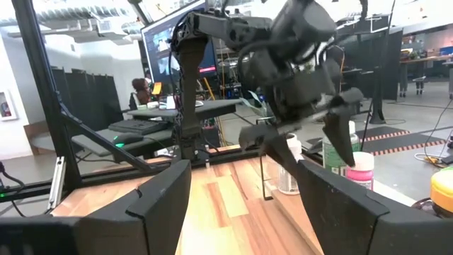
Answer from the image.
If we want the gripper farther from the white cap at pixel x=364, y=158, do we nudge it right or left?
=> left
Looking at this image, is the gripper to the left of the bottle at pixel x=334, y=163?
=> yes
